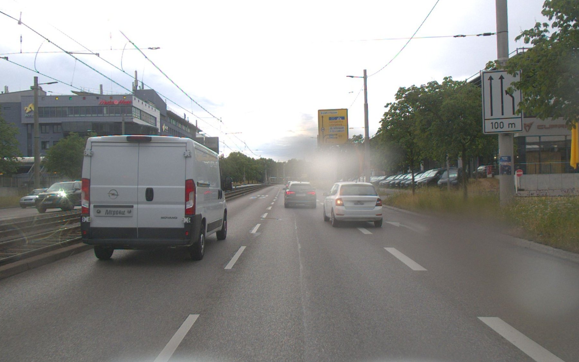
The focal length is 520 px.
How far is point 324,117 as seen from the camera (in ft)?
186

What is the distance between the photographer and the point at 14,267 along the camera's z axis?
8.12 m

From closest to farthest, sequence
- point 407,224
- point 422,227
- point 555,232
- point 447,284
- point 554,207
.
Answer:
point 447,284
point 555,232
point 554,207
point 422,227
point 407,224

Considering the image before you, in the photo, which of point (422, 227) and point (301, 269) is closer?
point (301, 269)

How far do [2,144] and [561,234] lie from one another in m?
43.7

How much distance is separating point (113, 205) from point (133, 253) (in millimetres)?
806

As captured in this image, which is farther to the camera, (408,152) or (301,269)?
(408,152)

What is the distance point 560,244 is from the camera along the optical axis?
35.8 ft

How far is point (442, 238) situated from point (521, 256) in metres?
3.39

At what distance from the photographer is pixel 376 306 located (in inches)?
251

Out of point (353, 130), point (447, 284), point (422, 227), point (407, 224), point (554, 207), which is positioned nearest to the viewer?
point (447, 284)

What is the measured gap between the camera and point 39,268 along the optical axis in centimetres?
864

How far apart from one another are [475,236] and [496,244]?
174cm

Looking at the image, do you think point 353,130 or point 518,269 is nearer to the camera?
point 518,269

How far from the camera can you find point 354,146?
51.9m

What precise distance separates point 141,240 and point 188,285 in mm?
1387

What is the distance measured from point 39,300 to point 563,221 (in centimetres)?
1170

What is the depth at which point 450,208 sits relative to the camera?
18.8 meters

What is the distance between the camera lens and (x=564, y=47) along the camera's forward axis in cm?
1079

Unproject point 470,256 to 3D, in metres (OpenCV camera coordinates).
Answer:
(3.62, 1.45, 10.34)

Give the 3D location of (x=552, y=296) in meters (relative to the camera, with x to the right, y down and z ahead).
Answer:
(3.48, 1.45, 6.84)

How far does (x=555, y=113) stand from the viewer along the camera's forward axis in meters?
12.6

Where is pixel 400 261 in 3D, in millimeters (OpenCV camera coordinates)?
(2095, 1451, 9737)
